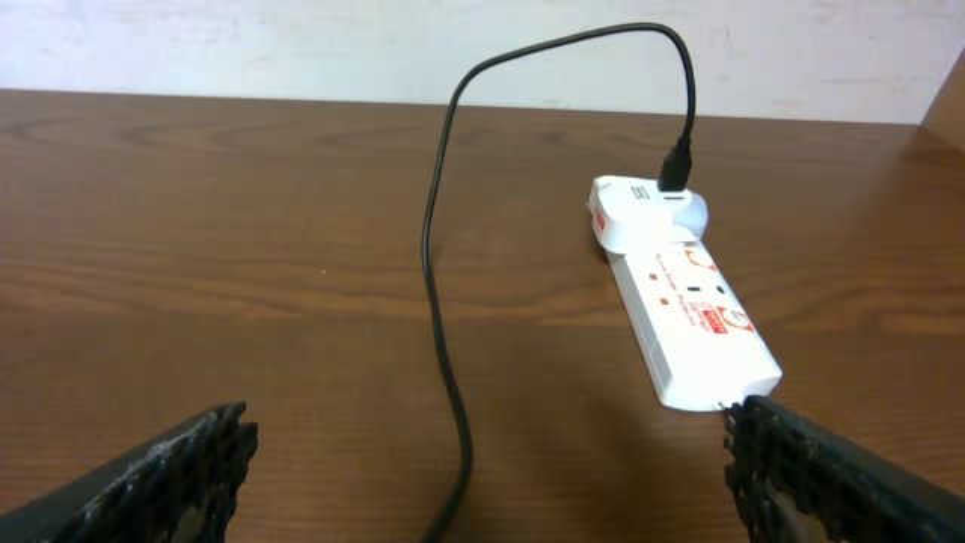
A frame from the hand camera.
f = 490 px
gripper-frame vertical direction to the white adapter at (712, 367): Down
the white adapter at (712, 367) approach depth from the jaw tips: 0.137 meters
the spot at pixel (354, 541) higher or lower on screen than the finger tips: Lower
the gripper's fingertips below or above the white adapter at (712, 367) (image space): Below
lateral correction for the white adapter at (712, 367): Right
